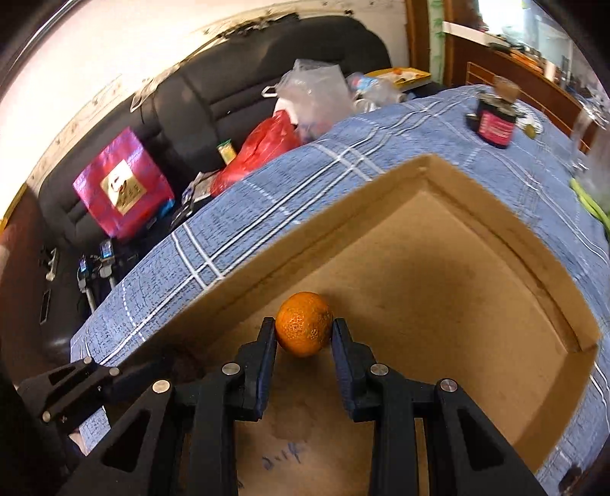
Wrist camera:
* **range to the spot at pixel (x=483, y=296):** 5 inches.
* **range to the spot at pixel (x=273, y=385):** 5 inches.
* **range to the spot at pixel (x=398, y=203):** 6 inches.
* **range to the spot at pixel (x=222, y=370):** 3 inches.
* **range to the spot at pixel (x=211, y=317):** 5 inches.
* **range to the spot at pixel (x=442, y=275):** 5 inches.
